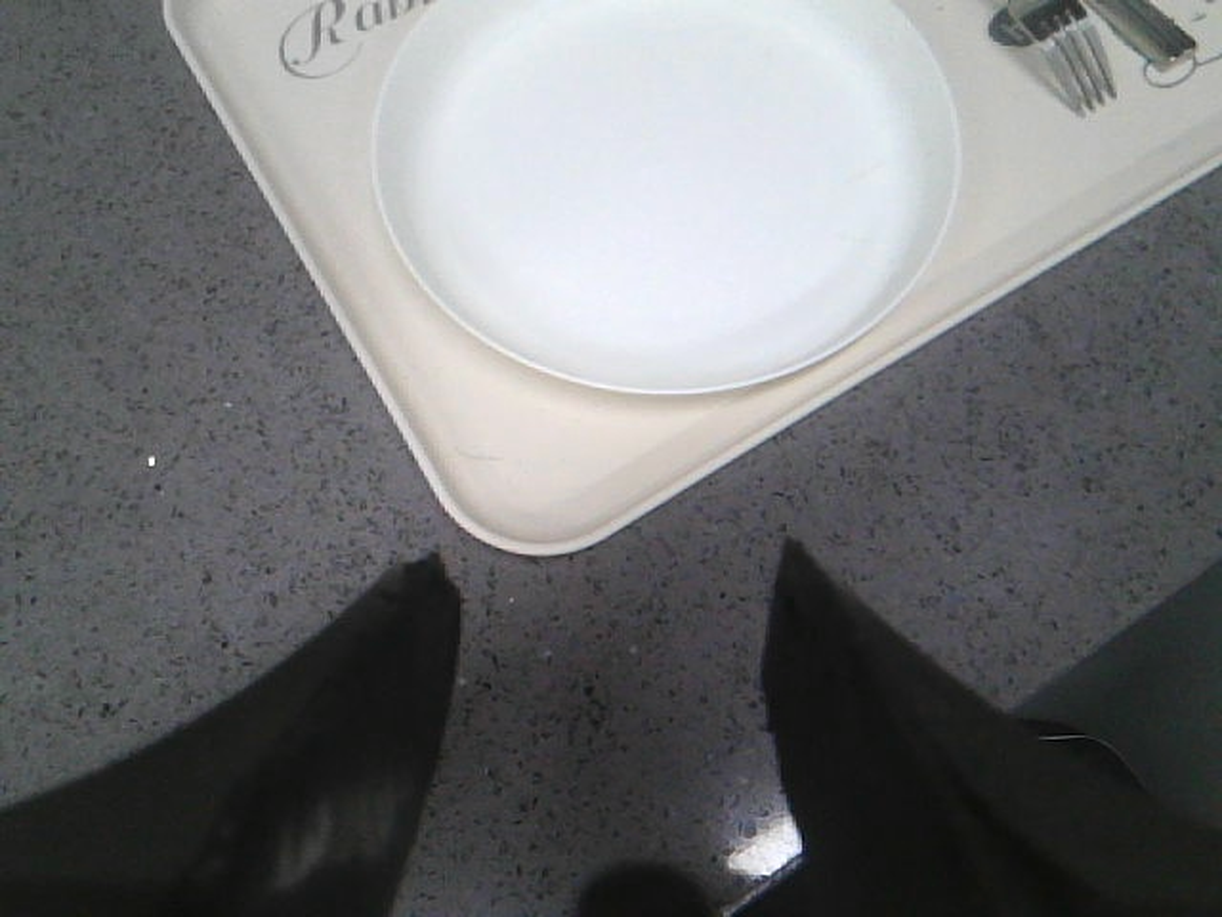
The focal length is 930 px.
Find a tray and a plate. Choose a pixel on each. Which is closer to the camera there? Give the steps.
Tray: pixel (541, 463), depth ≈ 27.6 cm
Plate: pixel (655, 195), depth ≈ 31.0 cm
Compare the depths: 27.6 < 31.0
Answer: tray
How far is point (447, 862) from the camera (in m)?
0.24
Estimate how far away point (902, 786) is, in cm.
8.2
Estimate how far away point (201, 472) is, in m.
0.28
